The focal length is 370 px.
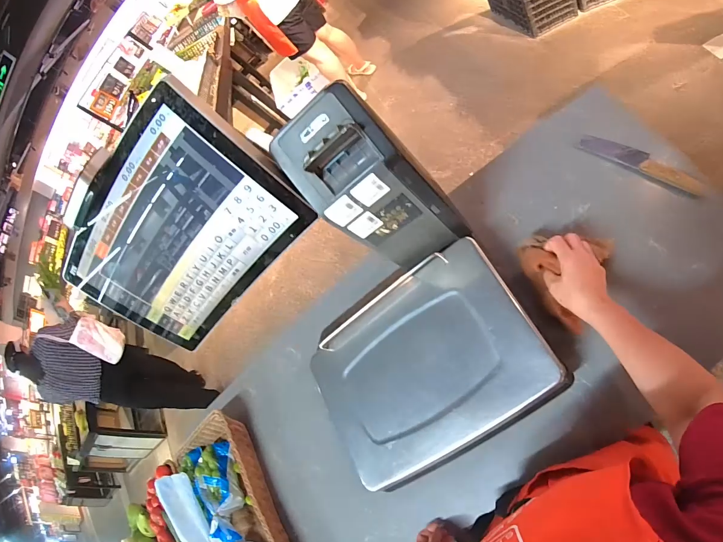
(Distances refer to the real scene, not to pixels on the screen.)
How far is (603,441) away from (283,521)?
2.322 feet

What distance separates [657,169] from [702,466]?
52.2cm

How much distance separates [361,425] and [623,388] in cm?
40.4

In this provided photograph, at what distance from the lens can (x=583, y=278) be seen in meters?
0.41

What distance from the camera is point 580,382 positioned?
1.512ft

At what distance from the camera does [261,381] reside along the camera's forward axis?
865mm

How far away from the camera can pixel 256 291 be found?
6.635ft

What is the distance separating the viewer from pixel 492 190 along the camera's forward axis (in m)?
0.65

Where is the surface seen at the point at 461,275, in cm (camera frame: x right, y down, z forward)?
(14.6, 0.7, 53.0)

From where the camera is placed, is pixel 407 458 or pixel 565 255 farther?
pixel 407 458

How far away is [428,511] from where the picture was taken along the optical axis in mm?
559

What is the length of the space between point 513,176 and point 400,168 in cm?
33.4

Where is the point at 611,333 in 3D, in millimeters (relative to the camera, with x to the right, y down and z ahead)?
(283, 75, 351)

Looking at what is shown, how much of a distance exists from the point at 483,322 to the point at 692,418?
30.0 centimetres

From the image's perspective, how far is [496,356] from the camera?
461 millimetres

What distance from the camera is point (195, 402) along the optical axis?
1475mm

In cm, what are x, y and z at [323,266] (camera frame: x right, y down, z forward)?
(-19.0, -2.2, 182.8)

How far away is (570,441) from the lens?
1.476ft

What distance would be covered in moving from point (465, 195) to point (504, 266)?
172 millimetres
